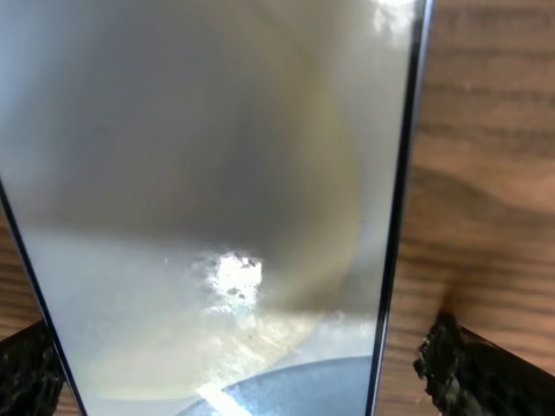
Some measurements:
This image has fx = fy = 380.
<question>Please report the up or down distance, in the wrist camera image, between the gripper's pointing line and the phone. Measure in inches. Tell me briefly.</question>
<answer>I'd say 2.2 inches up.</answer>
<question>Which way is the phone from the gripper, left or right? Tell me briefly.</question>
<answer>Confirmed: left.</answer>
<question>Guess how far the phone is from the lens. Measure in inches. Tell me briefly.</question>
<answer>The phone sits about 2.9 inches away.</answer>
